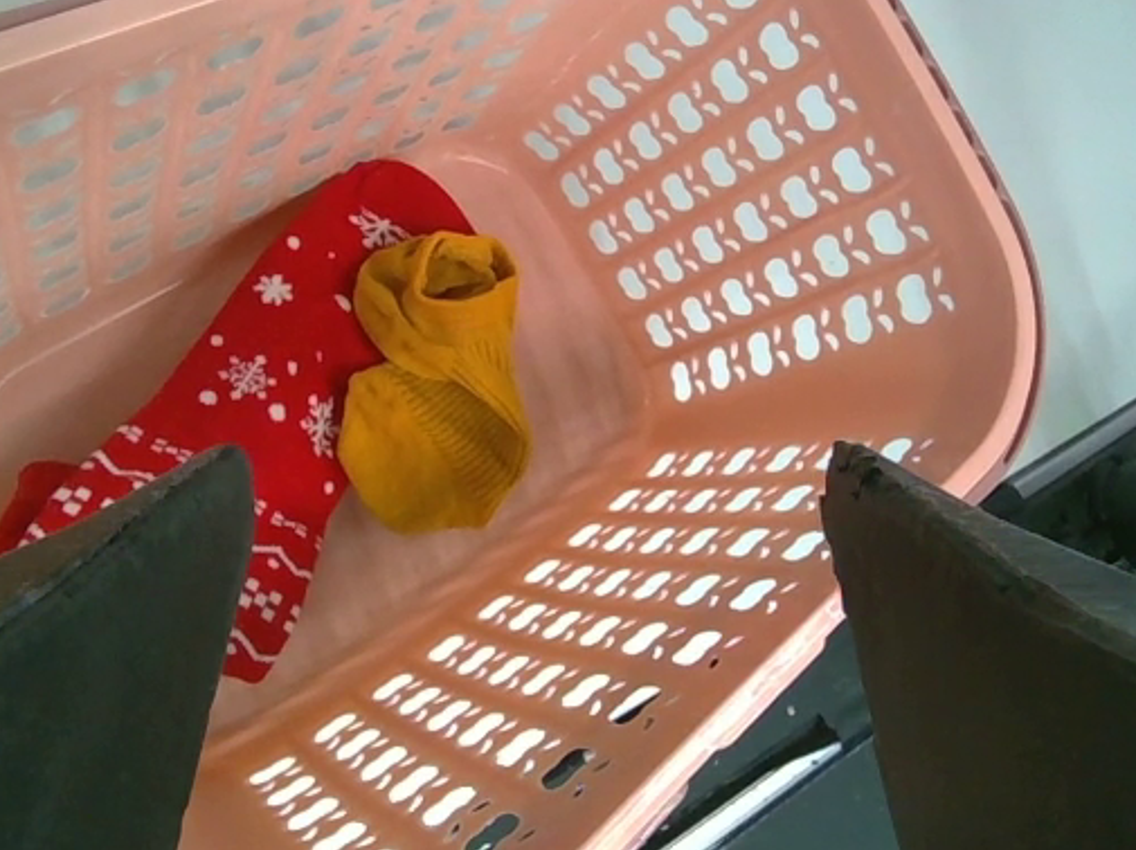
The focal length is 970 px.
Question: Suppose the red sock at (264, 369) gets towed away from the mustard sock at (439, 403). Which side of the red sock at (264, 369) is at the front, right or left?
Answer: Left

Question: If I poke the pink basket at (849, 212) on its left side, will it slide toward the centre of the photo?
Answer: No

Question: With the photo rotated by two full turns, is the mustard sock at (439, 403) to the right or left of the red sock at (264, 369)?
Answer: Right

